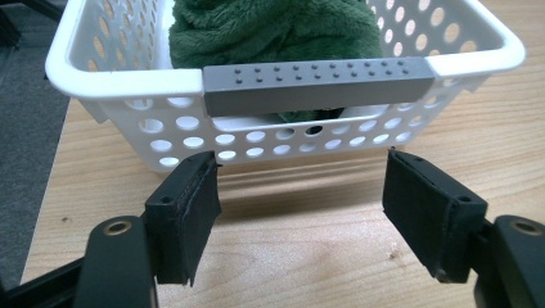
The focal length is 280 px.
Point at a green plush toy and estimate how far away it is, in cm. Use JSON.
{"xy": [225, 31], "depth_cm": 13.8}
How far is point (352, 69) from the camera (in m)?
0.094
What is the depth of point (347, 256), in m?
0.135
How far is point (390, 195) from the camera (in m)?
0.098
